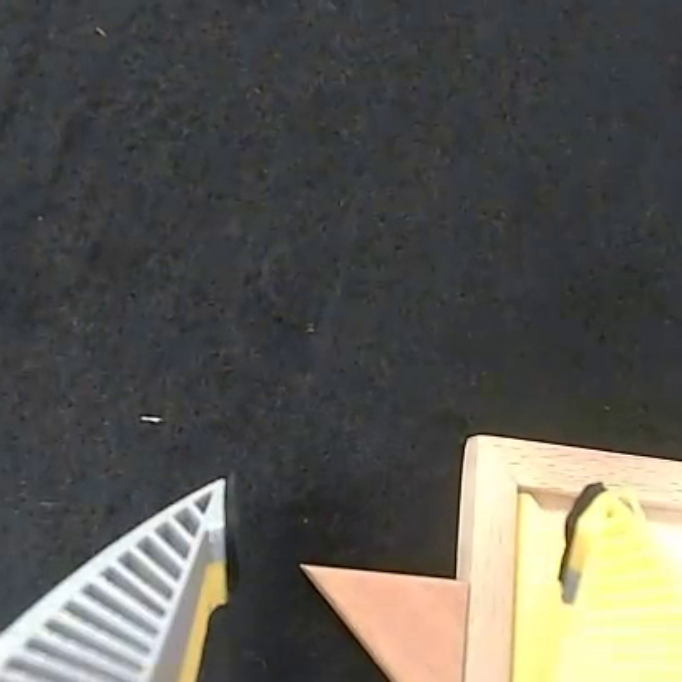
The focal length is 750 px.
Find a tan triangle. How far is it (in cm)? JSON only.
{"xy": [402, 624], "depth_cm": 15.5}
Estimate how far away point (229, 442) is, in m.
0.16
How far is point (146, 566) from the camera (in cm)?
10.7
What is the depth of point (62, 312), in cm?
16.2
